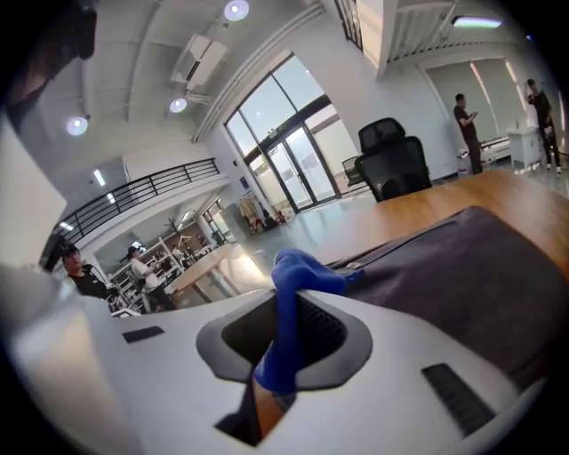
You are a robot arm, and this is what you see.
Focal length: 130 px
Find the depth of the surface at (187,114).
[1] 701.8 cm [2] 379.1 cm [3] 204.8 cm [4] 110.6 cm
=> 2
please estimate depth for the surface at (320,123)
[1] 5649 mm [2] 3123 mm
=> 2
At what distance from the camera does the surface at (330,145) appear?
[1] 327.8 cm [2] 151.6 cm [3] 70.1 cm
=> 1
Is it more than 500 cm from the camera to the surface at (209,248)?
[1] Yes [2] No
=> 1
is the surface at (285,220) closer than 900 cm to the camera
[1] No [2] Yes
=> 2
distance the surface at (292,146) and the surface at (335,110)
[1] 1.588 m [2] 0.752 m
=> 1
